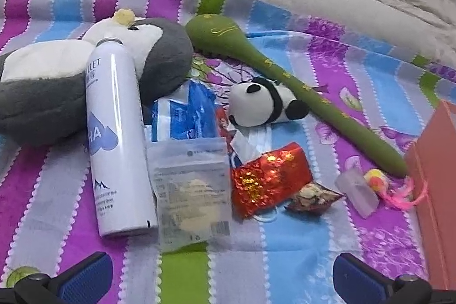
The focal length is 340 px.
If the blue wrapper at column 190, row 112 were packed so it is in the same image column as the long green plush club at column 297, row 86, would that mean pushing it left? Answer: no
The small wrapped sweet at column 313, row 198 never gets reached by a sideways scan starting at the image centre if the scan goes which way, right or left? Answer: left
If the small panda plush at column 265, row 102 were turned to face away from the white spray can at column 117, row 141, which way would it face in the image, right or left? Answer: right
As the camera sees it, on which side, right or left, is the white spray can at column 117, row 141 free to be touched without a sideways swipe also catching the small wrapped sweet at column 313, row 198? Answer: left
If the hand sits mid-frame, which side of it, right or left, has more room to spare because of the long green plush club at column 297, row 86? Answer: left
